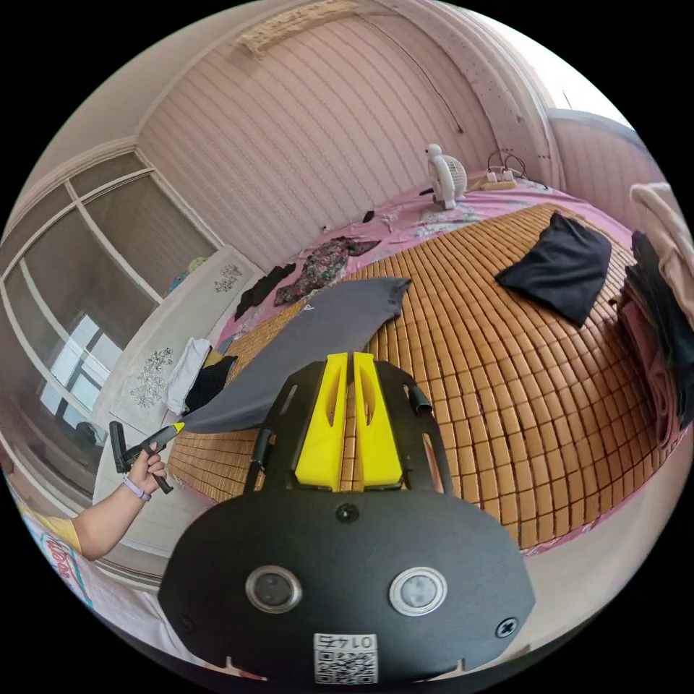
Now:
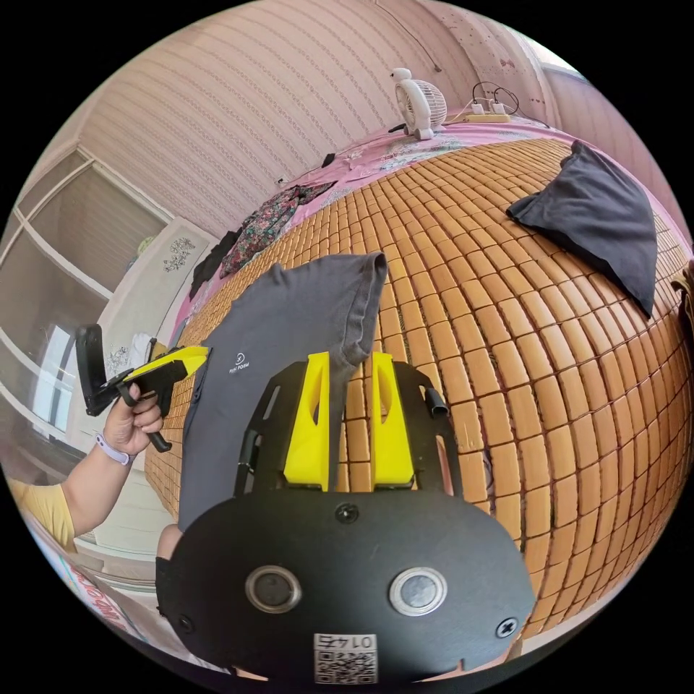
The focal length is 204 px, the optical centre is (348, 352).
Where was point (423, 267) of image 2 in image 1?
[442, 316]
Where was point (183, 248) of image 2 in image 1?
[232, 274]
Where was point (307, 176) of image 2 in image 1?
[350, 228]
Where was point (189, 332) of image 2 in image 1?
[241, 345]
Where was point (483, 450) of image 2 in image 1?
[475, 394]
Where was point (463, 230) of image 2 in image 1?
[468, 290]
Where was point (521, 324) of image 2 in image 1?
[493, 338]
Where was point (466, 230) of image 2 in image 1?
[470, 290]
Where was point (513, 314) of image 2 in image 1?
[490, 334]
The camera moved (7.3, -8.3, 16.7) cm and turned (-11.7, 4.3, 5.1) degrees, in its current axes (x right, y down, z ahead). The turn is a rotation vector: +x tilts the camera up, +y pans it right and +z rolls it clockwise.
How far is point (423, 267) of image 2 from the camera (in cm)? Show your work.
Same point in image 1: (442, 316)
Lens distortion: too large to triangulate
Depth by eye ≈ 22.3 cm
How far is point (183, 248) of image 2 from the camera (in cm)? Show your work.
Same point in image 1: (232, 274)
Lens distortion: too large to triangulate
Depth by eye ≈ 118.5 cm
